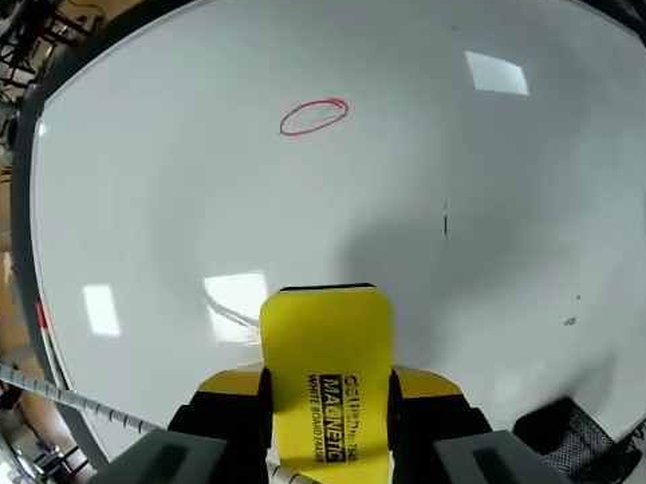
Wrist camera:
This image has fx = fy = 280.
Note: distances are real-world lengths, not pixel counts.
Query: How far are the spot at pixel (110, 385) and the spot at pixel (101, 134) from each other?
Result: ~10.1 inches
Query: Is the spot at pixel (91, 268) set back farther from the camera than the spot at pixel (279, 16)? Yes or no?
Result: Yes
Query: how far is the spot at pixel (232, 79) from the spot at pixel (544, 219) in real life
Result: ~9.8 inches
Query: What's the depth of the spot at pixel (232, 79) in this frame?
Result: ~6.9 inches
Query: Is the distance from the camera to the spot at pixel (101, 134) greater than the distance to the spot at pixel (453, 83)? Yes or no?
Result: Yes
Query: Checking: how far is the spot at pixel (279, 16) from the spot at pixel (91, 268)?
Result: ~10.8 inches
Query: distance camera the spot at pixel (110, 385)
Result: ~8.3 inches
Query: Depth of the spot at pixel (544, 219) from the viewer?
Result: ~6.2 inches
